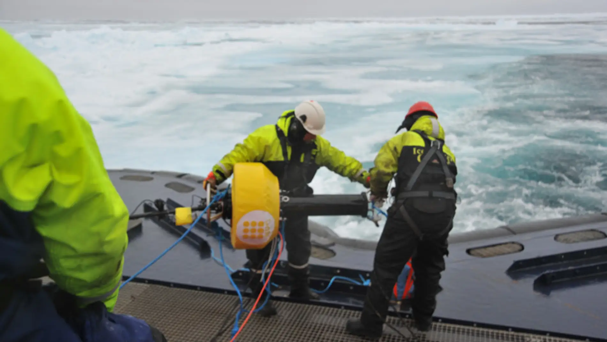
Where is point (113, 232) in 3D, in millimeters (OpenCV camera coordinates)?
(-382, 123, 948)

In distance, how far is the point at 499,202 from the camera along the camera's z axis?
21.0ft

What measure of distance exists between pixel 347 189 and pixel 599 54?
16572mm

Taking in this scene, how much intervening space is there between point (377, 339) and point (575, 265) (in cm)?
172

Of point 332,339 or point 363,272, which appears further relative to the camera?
point 363,272

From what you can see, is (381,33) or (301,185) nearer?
(301,185)

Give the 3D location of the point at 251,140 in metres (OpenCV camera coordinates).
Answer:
(-0.26, -0.15, 2.41)

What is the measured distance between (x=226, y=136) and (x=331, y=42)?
20.5m

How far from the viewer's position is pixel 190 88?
598 inches

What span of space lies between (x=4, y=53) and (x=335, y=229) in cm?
521

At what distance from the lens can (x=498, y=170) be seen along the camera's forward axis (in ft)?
24.5

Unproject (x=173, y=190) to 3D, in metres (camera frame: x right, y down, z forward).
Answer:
(-1.28, 0.19, 4.63)

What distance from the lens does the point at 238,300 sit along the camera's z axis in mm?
2631

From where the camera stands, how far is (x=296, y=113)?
95.6 inches

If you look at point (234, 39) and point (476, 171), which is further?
point (234, 39)

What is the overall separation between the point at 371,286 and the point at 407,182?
548mm

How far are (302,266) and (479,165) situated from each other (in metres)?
5.79

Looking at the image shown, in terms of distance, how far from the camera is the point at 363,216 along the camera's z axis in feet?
7.47

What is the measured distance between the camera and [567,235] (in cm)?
357

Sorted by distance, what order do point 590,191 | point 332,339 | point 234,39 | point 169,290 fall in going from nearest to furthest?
point 332,339
point 169,290
point 590,191
point 234,39

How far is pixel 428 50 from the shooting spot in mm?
23578

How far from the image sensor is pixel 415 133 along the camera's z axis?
224 cm

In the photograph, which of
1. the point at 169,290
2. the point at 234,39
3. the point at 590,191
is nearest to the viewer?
the point at 169,290
